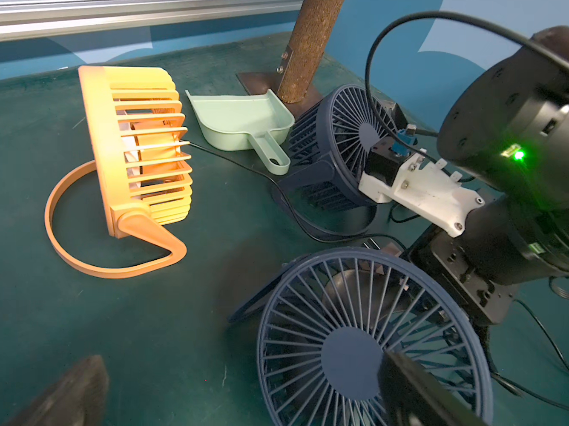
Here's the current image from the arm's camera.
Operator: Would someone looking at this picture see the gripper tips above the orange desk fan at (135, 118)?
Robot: no
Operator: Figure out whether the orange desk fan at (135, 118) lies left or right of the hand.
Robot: left
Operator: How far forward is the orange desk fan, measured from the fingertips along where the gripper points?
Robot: 5.0 inches
